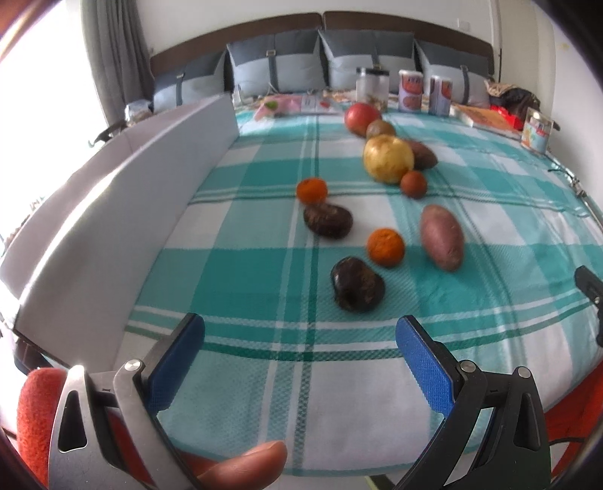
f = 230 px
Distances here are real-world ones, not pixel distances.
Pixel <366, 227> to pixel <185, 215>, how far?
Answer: Just about 211mm.
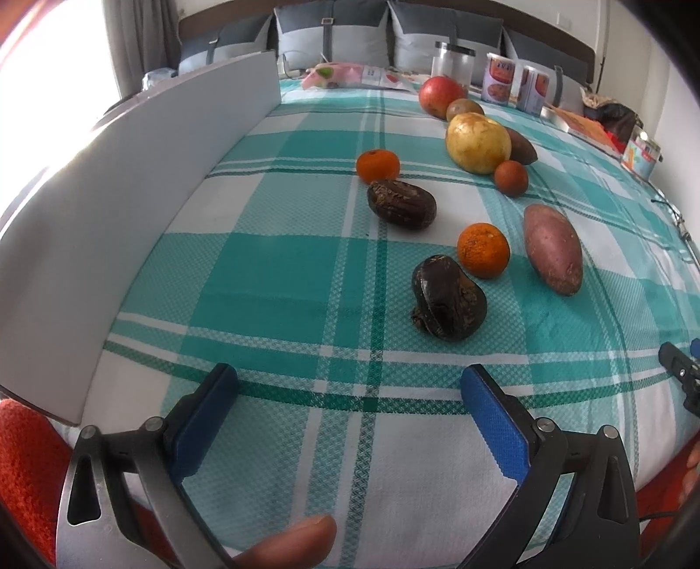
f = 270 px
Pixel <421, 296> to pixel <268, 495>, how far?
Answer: Just about 105mm.
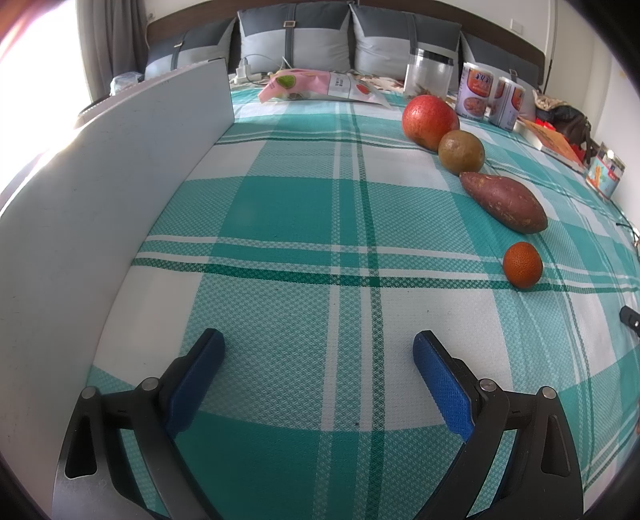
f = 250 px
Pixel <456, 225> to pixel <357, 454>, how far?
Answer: Just about 164mm.
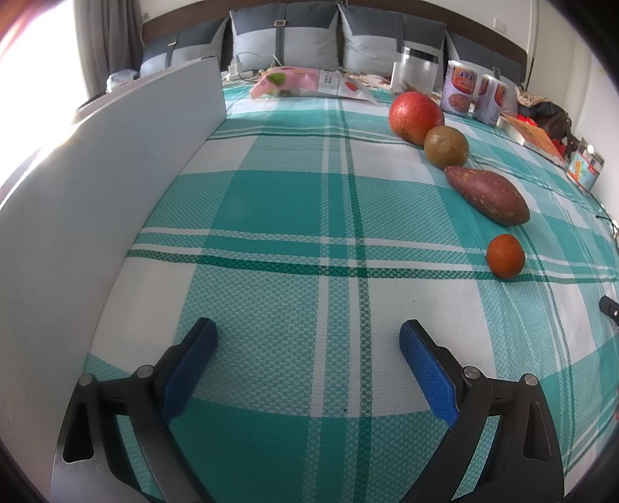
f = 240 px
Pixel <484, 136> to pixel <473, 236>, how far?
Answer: Just about 329mm.
